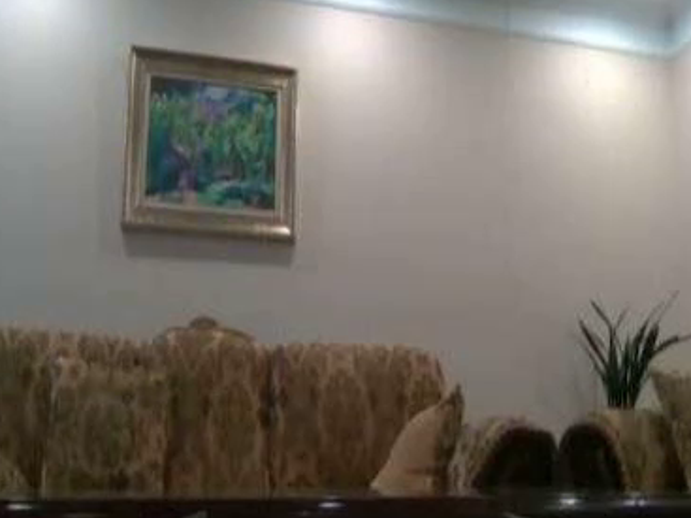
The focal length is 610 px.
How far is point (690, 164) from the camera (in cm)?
332.1
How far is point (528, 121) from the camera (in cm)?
325.3
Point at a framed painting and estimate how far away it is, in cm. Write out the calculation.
Location: (211, 132)
Edge pixels: (128, 139), (293, 149)
Size in the image = √((293 - 128)² + (149 - 139)²) = 165 px
Actual size ≈ 76.4 cm
Depth = focal length × actual size / size in the image = 610 × 76.4 / 165 = 282.4 cm
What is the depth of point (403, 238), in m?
3.01
